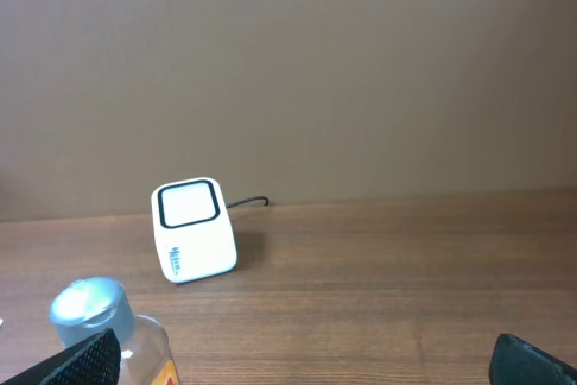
(1) Suppose the white scanner and the yellow bottle near <90, 308> were shifted, keeping their distances from the camera, so it looked straight through both. Which would be at the back, the white scanner or the yellow bottle near <90, 308>?
Solution: The white scanner.
(2) The white scanner would end up on which side, right or left, if the picture were turned through 180°?
Solution: Right.
(3) If this photo were rotated 90 degrees counterclockwise, would the yellow bottle near <90, 308> end up nearer the top or bottom?
Solution: Bottom.
(4) Would the yellow bottle near <90, 308> need a longer hook than the white scanner to pull it in to the camera?
Solution: No.
